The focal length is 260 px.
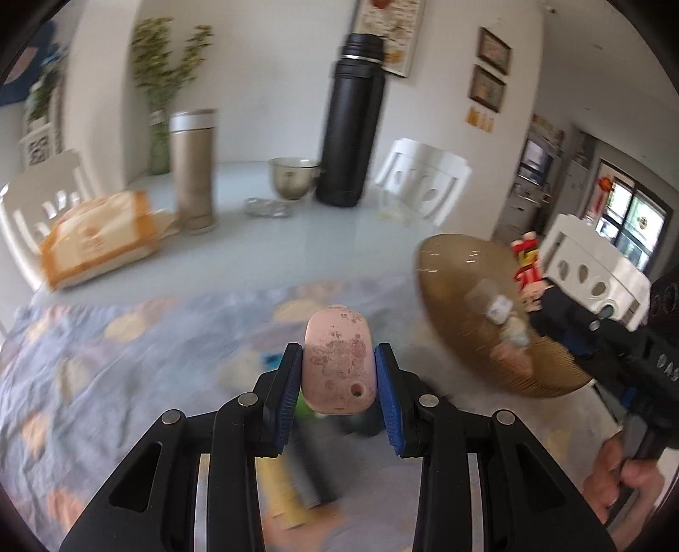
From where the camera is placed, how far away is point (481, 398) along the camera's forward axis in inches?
8.47

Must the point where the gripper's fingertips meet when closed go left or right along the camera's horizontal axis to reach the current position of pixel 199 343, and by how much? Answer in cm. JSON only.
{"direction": "left", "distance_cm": 12.8}

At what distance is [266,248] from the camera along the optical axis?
375 millimetres

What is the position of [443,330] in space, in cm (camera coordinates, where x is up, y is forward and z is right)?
(-4.0, 21.0, 9.2)

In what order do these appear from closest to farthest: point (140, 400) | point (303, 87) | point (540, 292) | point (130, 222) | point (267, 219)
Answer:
1. point (540, 292)
2. point (140, 400)
3. point (130, 222)
4. point (267, 219)
5. point (303, 87)

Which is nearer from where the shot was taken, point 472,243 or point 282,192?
point 472,243

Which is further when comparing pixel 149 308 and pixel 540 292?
pixel 149 308

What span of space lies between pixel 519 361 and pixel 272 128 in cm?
94.7

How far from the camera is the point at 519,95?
36.17 inches

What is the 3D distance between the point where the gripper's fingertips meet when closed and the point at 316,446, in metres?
0.094

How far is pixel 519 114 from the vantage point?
3.302ft

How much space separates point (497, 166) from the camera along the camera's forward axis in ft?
3.959

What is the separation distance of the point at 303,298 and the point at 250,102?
0.788m

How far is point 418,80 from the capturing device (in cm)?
80.3

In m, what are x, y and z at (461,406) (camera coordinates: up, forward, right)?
(-0.115, 0.207, 0.118)

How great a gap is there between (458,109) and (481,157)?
0.323 meters

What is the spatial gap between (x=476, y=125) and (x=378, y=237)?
110.2 centimetres

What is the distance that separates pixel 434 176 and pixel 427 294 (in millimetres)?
624

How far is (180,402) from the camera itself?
0.547 feet

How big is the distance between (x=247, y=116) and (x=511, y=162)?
146.9cm

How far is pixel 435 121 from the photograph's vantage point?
3.118 ft

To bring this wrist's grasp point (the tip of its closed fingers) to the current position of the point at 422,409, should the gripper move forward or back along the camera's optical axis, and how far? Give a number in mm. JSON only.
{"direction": "back", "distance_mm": 57}

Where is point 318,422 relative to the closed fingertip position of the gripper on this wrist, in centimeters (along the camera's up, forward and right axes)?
(-7.3, 5.2, -1.4)

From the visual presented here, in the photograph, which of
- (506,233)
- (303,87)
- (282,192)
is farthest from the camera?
(506,233)

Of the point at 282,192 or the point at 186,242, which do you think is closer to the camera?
the point at 186,242

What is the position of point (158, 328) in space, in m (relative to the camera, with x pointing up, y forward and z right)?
(-0.045, 0.218, -0.179)

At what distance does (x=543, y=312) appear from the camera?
0.350ft
